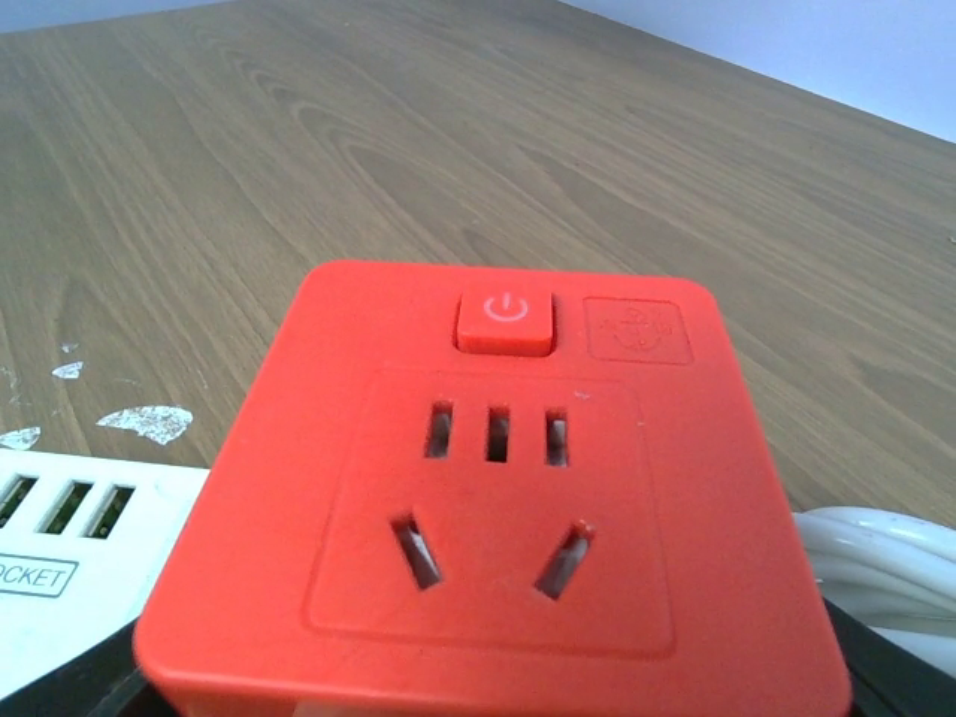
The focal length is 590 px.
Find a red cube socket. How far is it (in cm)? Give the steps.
Pixel: (493, 496)
Edges: (205, 489), (780, 489)
Size in pixels = 780 - 205 = 575 px
Physical size ≈ 6.0 cm
Distance = focal length · physical size / size in pixels = 590 · 6.0 / 575 = 6.2 cm
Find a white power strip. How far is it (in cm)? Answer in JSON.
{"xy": [91, 526], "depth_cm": 11.7}
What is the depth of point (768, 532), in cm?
5.7
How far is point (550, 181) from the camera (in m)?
0.287
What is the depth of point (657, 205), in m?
0.274
